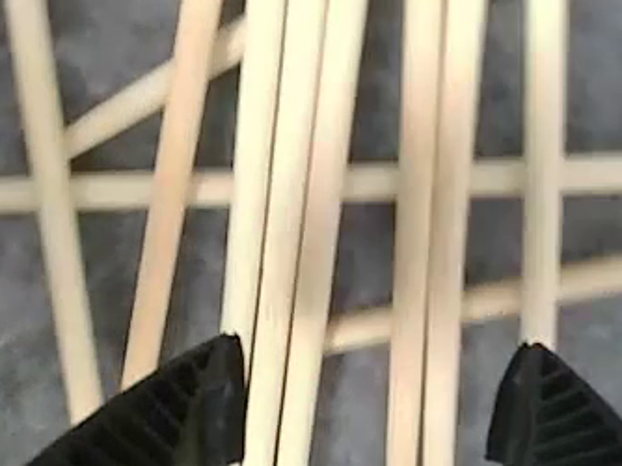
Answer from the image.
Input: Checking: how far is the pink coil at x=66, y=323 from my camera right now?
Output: There isn't a pink coil in this view.
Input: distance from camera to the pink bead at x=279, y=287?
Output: I can't answer that: there isn't a pink bead in the photo.
